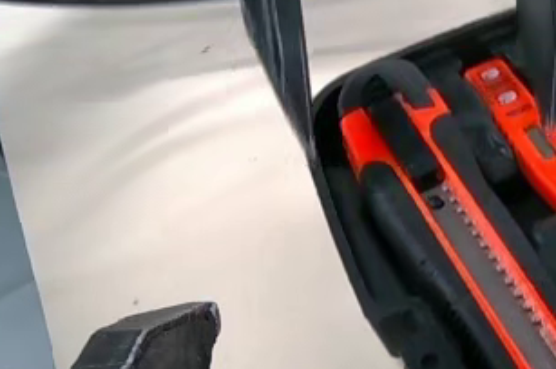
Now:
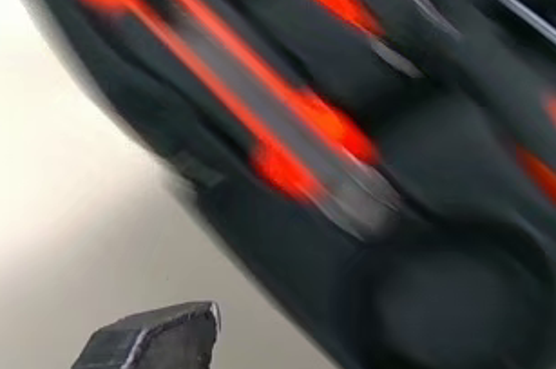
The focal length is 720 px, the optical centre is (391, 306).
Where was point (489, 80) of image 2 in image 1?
out of view
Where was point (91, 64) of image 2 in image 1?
[360, 253]
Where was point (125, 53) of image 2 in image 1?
[393, 245]
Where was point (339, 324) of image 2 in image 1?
out of view
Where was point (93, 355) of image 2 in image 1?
on the gripper
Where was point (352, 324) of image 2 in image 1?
out of view
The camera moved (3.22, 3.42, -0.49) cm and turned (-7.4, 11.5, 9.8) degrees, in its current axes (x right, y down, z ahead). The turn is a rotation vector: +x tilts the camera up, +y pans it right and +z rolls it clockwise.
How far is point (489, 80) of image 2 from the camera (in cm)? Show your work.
Match in image 1: out of view, so can't triangulate
Depth: about 21.0 cm
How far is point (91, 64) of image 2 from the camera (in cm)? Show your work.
Match in image 1: (360, 253)
Lens distortion: small
With the camera's turn undone = (360, 253) rotated by (7.4, -11.5, -9.8) degrees = (193, 174)
Disparity in y = 174 - 64 = 110 px
Pixels from centre = 174 - 306 = -132 px
Depth = (focal length * move down - pixels from centre * move ahead) / disparity = (720 * 3.42 - (-132) * (-0.49)) / 110 = (2462.4 - 64.68) / 110 = 2397.72 / 110 = 21.8 cm
